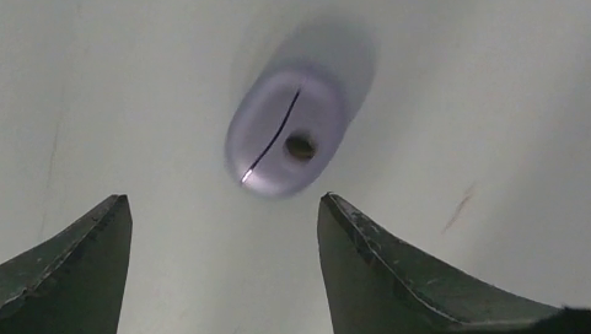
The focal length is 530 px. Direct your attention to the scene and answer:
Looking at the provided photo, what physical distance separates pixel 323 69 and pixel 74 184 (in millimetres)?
144

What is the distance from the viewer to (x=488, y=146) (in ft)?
0.851

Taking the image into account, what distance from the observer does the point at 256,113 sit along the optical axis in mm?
236

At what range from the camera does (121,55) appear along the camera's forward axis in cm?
25.1

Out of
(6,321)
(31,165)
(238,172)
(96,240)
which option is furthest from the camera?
(31,165)

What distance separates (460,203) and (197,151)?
13.0cm

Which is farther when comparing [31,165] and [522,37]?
[31,165]

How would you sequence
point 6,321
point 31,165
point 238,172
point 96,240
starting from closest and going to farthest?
point 6,321 → point 96,240 → point 238,172 → point 31,165

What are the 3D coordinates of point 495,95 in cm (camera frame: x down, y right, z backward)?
(-3.3, 9.0, -25.3)

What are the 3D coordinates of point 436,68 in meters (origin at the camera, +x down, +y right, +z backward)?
(-0.045, 0.063, -0.250)

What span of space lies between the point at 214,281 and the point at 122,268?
15.9 centimetres

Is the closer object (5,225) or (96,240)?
(96,240)

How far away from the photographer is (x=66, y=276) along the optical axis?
0.278 feet

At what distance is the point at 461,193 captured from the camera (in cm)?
26.6

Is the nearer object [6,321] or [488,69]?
[6,321]

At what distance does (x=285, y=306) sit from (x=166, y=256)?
0.069m

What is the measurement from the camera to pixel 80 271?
0.092 meters

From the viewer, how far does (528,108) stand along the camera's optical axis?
254 mm

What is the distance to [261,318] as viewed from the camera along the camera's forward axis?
0.951ft

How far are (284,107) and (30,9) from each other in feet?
0.451

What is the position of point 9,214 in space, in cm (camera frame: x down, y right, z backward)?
(2.7, -15.9, -27.7)

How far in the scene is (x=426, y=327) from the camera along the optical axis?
0.072 m

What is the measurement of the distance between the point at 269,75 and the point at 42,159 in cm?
13.2
